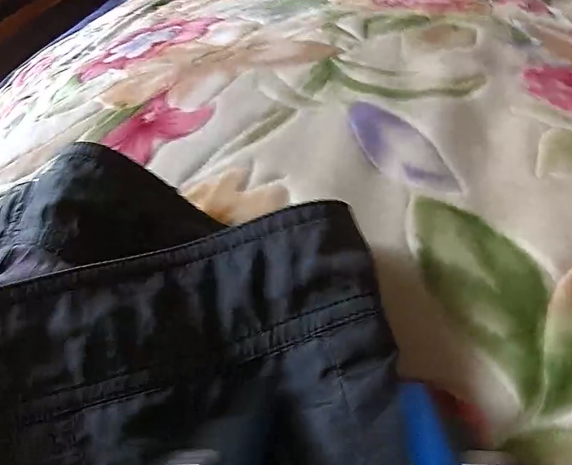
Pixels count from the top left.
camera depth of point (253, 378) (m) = 0.125
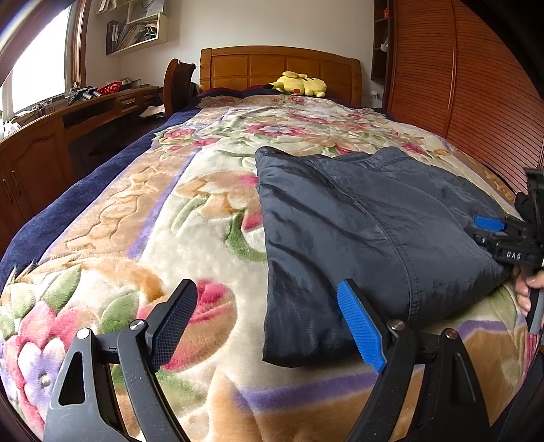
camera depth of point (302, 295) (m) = 0.121
